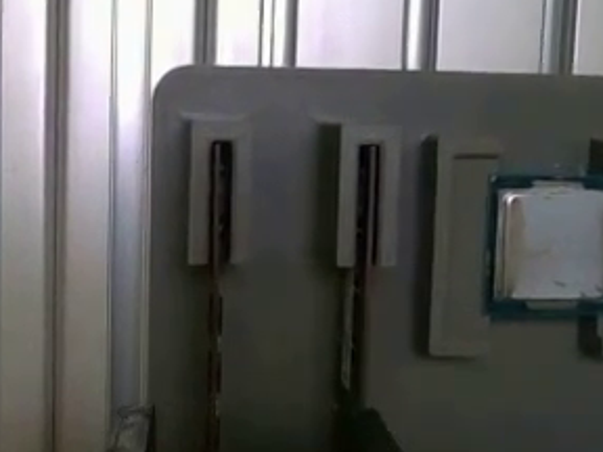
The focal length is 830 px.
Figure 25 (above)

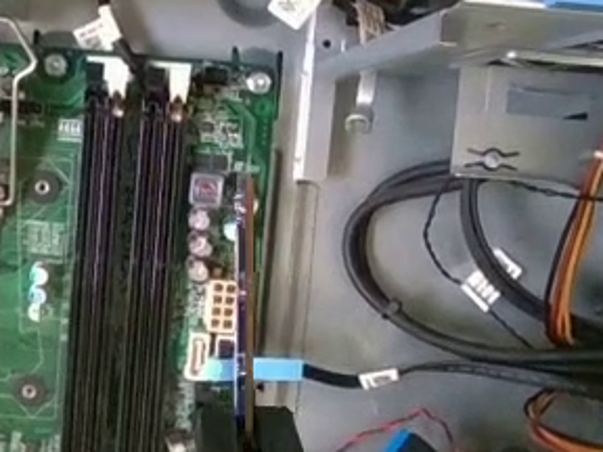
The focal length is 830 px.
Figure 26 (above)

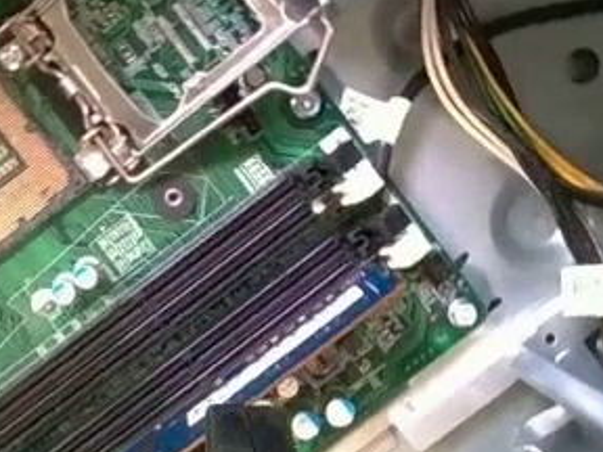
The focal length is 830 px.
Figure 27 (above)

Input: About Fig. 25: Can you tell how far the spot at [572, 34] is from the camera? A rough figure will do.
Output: 9 inches.
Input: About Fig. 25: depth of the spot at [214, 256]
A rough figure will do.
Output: 8 inches.
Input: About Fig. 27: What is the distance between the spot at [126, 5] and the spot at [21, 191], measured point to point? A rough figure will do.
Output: 2 inches.
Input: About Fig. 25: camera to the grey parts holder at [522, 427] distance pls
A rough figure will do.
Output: 10 inches.
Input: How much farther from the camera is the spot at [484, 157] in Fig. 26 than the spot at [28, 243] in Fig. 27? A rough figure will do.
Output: 2 inches.
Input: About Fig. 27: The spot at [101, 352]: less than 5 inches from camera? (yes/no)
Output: No.
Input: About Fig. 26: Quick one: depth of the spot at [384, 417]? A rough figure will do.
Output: 13 inches.
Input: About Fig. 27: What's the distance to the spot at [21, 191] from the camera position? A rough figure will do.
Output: 8 inches.
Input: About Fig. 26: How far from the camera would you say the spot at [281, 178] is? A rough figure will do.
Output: 12 inches.
